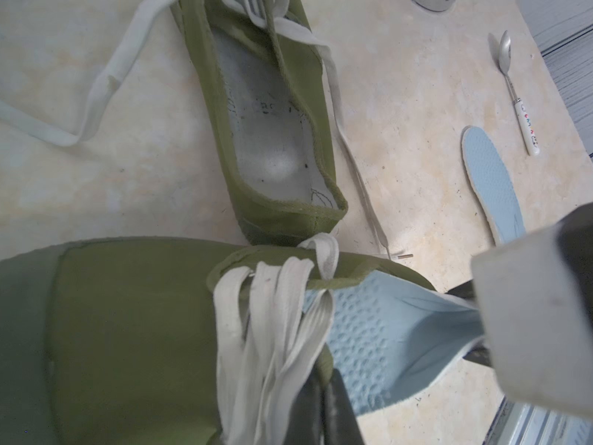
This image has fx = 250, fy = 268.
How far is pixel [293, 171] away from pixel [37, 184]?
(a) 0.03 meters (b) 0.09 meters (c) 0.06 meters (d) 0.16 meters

d

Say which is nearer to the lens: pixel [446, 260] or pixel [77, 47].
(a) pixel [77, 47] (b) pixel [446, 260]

a

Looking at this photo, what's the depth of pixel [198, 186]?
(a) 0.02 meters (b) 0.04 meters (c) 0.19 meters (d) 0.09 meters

c

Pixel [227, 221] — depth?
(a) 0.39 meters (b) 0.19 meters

b

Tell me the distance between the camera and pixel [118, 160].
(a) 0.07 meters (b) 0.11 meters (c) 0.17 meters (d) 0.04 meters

c

